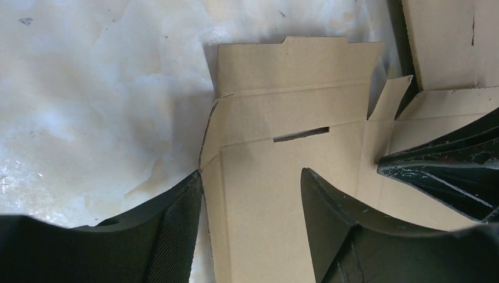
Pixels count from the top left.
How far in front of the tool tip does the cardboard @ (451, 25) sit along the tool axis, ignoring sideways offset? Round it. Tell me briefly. Estimated 5 in.
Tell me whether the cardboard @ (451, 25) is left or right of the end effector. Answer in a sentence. The answer is right.
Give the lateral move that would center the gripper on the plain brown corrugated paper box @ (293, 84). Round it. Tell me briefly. About 1 in right.
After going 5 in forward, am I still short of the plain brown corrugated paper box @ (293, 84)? No
